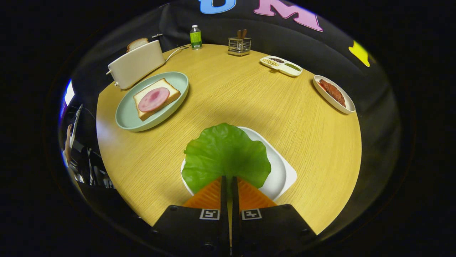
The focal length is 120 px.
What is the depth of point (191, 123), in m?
0.22
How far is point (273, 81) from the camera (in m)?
0.31
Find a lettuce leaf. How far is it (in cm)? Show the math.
Pixel: (223, 154)
Opposite edges: (185, 157), (268, 160)
Apparent size = √((268 - 185)² + (160 - 157)²) = 83 px
Actual size ≈ 11.1 cm
Depth = focal length × actual size / apparent size = 120 × 11.1 / 83 = 16.0 cm
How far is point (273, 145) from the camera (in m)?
0.20
